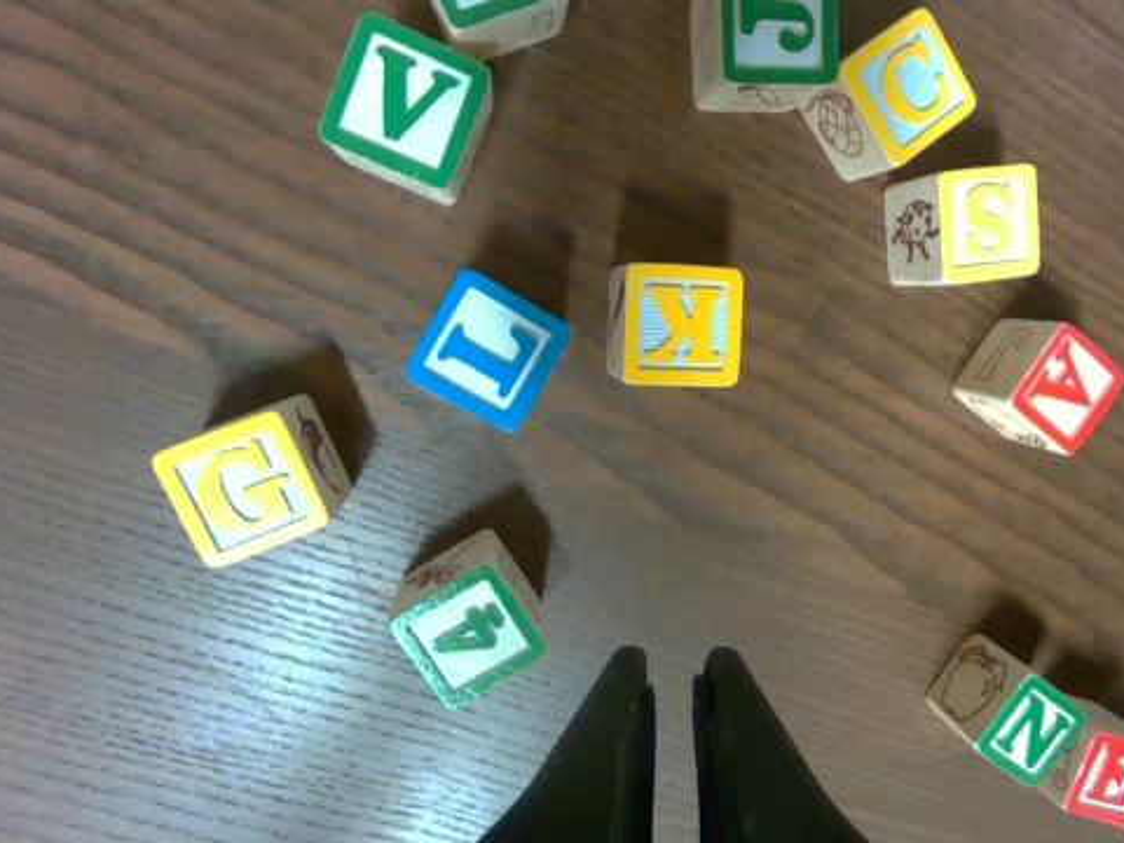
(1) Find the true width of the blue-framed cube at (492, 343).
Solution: 2.9 cm
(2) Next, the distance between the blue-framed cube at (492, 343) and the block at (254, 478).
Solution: 6.3 cm
